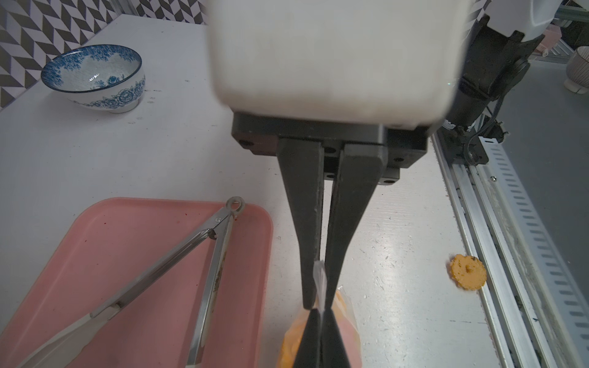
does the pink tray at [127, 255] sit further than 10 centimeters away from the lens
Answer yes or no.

Yes

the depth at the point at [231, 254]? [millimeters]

Approximately 239 millimeters.

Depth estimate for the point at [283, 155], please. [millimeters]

The point at [283, 155] sits about 92 millimeters away.

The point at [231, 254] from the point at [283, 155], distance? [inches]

Around 7.3 inches, point to point.

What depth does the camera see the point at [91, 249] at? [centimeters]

I'd estimate 22.9 centimeters.

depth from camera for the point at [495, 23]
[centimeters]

I'd estimate 25.2 centimeters.

